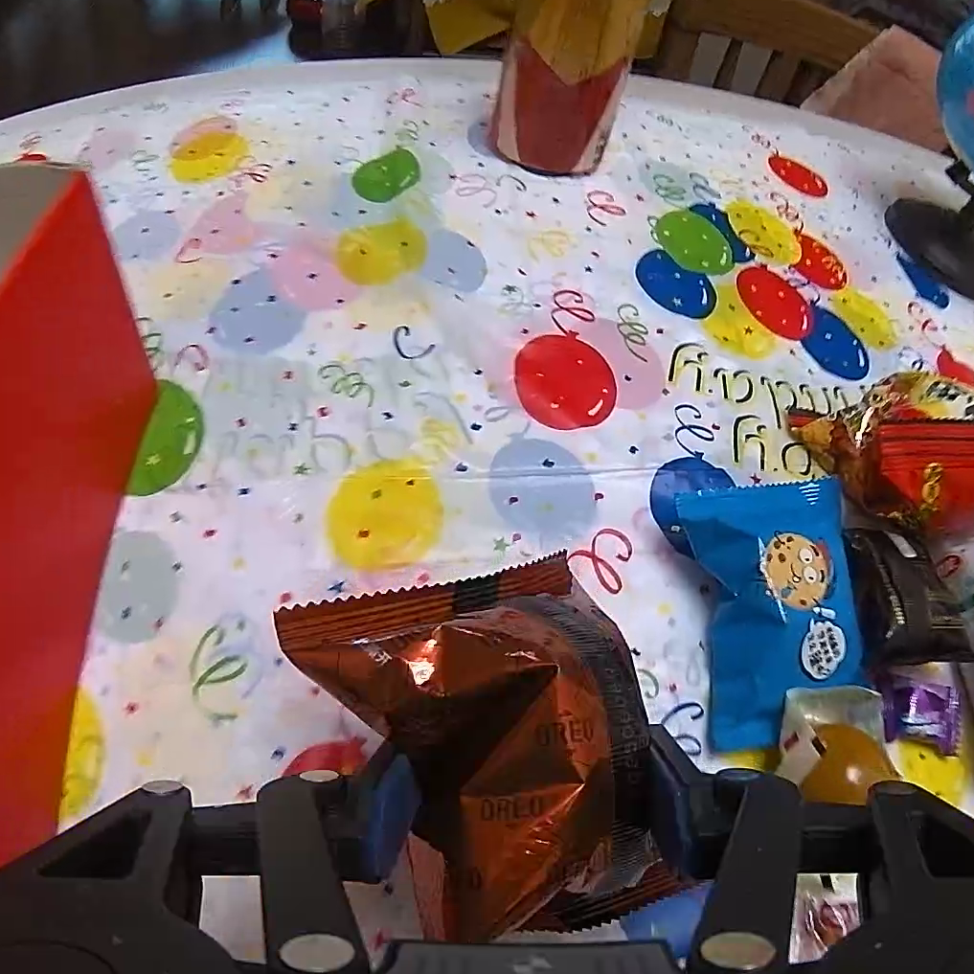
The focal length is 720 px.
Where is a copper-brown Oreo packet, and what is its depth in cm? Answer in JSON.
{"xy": [501, 682], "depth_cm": 12.2}
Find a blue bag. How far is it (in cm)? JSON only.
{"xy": [783, 629], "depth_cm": 22.2}
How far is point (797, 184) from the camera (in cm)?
39.8
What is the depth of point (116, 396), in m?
0.212
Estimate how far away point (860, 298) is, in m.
0.353
